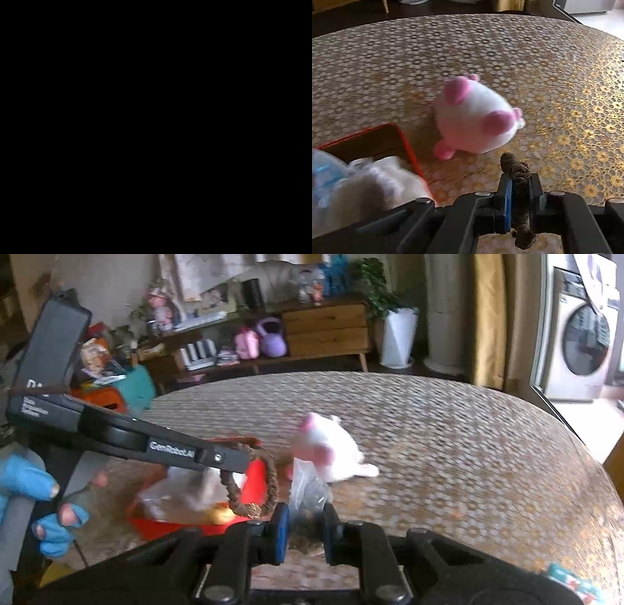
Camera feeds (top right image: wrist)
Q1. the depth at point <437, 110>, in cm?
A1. 36.6

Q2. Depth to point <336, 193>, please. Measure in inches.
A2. 10.4

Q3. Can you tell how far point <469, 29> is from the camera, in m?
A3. 0.604

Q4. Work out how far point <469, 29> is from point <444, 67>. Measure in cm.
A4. 15.3

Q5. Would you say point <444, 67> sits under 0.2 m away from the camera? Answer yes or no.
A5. no

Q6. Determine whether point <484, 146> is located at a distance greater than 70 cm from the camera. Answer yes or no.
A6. no

